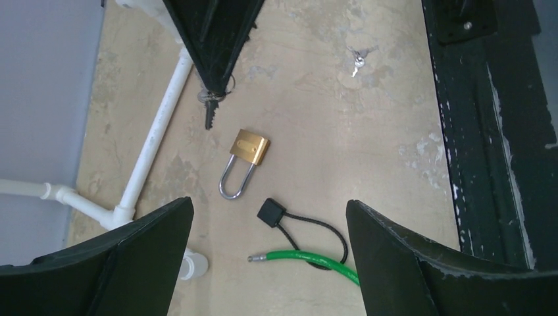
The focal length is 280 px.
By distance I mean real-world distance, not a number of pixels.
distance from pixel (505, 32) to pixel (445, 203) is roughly 24 centimetres
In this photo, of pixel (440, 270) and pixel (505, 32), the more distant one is pixel (505, 32).
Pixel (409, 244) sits 9 centimetres from the camera.
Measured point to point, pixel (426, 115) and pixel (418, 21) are 15 centimetres apart.
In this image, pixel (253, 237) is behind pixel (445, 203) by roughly 8 centimetres.
